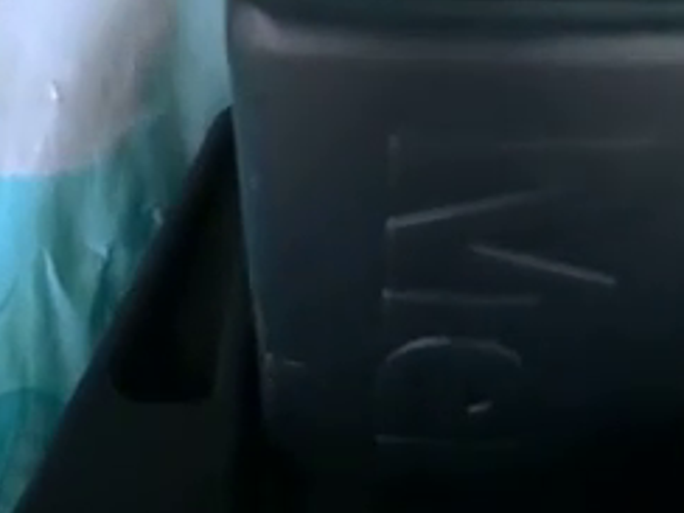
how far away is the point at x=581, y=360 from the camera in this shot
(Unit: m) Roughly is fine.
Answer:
about 0.07 m
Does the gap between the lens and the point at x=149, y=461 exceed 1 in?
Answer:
yes
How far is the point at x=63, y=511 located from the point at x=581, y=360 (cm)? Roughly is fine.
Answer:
about 4 cm
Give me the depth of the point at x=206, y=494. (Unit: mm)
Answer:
about 72 mm
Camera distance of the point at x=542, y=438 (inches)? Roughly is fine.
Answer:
about 3 in
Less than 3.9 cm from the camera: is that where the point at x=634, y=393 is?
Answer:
no
